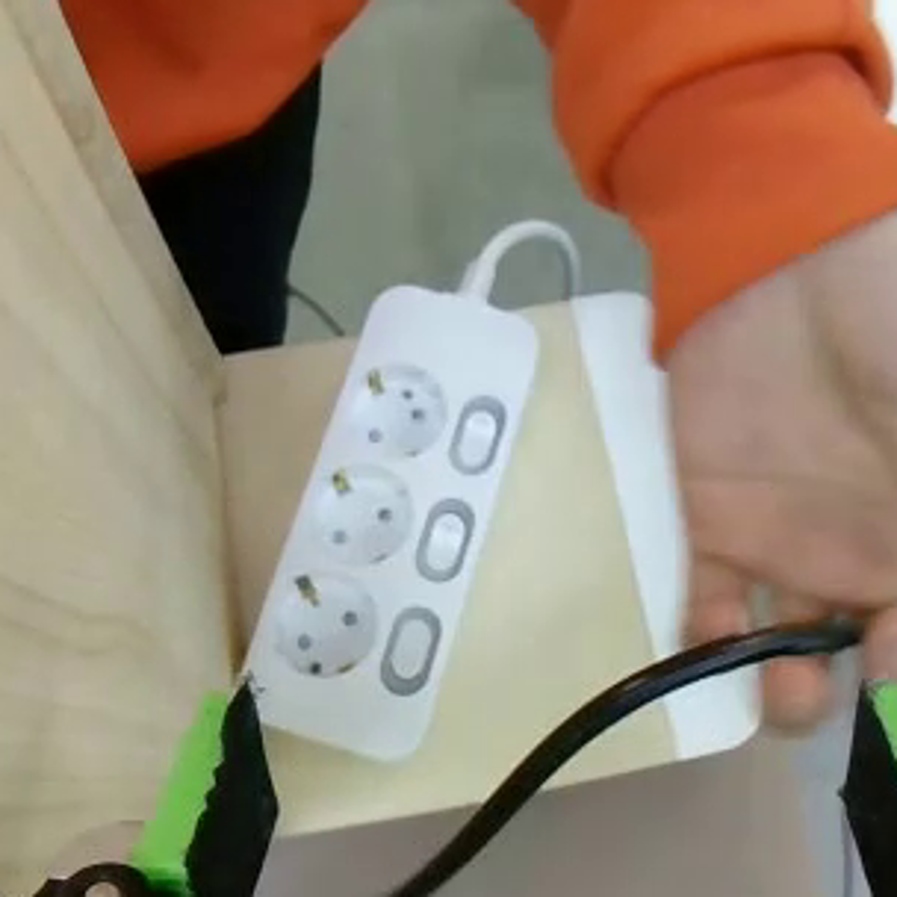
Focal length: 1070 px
From where the picture was taken, the power strip is about 37.3 cm away.
The true width of the power strip is 6.8 cm.
The span of the power strip along its longest direction is 17.7 cm.
